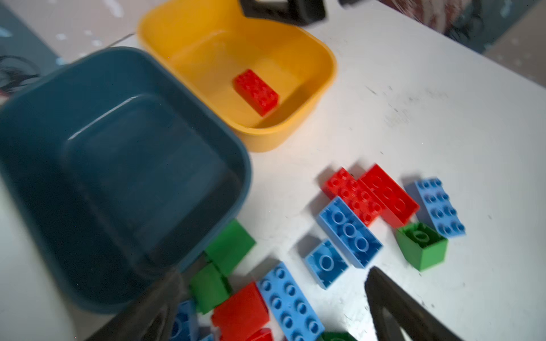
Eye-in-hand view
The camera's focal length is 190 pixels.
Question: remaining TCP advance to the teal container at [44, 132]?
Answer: Approximately 15.0 cm

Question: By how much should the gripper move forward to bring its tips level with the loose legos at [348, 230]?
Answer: Approximately 9.5 cm

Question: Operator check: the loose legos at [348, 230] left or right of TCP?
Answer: Right

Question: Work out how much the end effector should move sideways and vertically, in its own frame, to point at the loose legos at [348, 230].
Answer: Right: 8.5 cm / down: 6.4 cm

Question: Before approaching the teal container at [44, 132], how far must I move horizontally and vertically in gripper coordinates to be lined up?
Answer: Left: 25.4 cm / up: 2.3 cm

